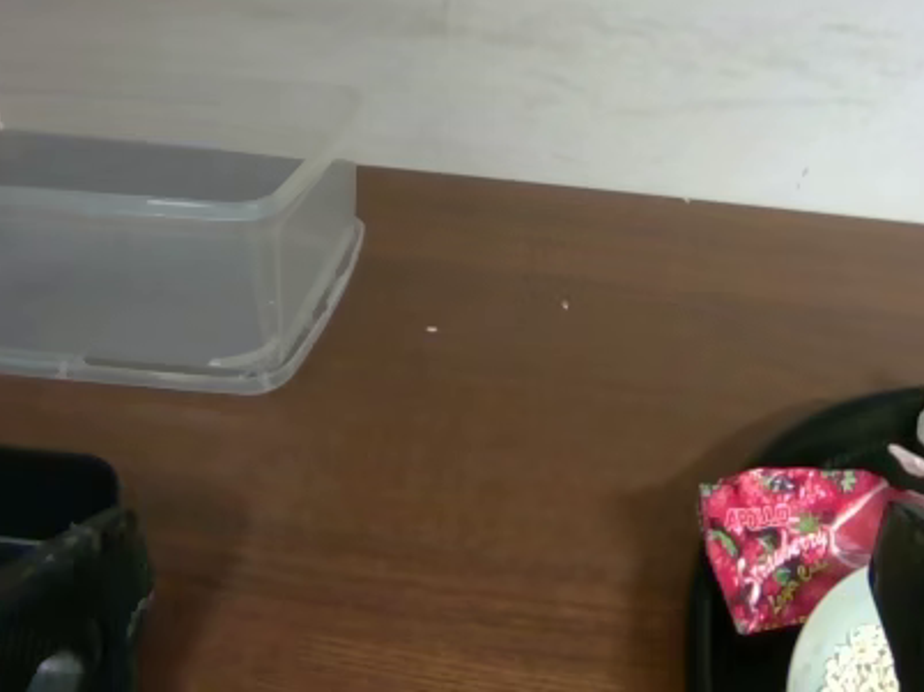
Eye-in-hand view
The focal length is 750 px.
**Question:** How far ahead along the tool axis is the red wrapper from the TCP?
**Answer:** Still 15.7 cm.

**Question:** Relative to my fingertips, how far to the side is the red wrapper?
**Answer:** That's 11.2 cm right.

